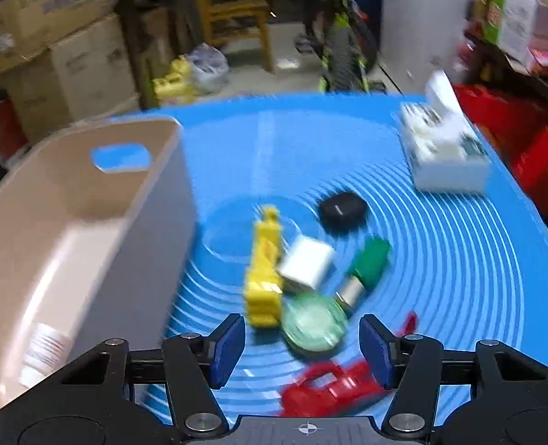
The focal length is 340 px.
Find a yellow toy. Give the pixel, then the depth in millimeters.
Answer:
(263, 274), 268 millimeters

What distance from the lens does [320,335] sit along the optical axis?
24.5cm

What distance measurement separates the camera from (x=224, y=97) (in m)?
1.740

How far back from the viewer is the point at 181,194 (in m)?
0.308

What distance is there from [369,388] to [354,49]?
0.902 meters

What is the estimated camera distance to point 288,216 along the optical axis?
370 mm

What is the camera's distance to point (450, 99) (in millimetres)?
342

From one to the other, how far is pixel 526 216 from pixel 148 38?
61.66 inches

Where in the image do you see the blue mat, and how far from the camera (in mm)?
(471, 265), 295 mm

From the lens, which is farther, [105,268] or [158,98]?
[158,98]

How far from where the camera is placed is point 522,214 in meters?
0.335

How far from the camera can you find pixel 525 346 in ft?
0.739

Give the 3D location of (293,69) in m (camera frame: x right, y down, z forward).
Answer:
(0.101, -0.933, 1.956)

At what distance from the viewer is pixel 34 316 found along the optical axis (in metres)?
0.302

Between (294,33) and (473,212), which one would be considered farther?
(294,33)

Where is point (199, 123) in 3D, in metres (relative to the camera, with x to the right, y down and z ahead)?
(-0.126, -0.165, 0.553)

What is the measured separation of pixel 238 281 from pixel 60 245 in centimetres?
24.0

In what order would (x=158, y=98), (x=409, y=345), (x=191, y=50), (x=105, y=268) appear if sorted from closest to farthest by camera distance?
(x=409, y=345) → (x=105, y=268) → (x=158, y=98) → (x=191, y=50)

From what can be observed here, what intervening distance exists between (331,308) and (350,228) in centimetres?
11.0
